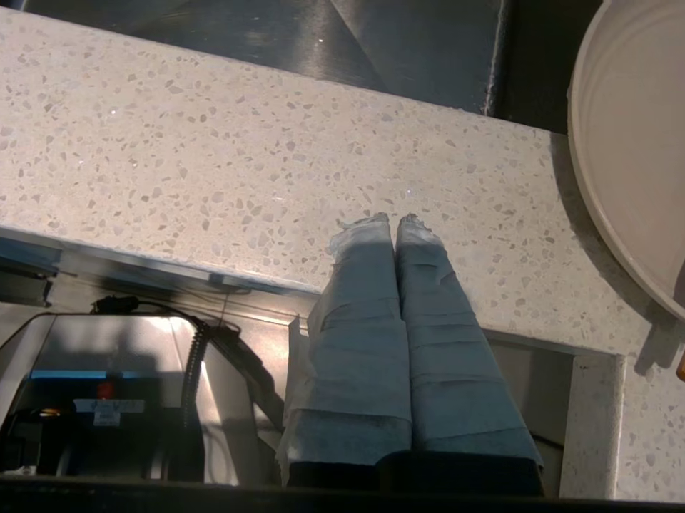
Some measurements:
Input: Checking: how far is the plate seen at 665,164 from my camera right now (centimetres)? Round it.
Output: 21 centimetres.
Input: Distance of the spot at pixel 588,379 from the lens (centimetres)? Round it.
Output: 21 centimetres.
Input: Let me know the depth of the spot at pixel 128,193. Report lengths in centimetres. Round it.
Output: 19 centimetres.
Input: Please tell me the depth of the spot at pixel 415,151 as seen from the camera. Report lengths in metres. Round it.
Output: 0.21 metres.
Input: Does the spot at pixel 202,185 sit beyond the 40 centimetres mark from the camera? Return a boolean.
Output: False
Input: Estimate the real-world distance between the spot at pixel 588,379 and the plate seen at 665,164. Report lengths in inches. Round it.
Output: 4 inches.
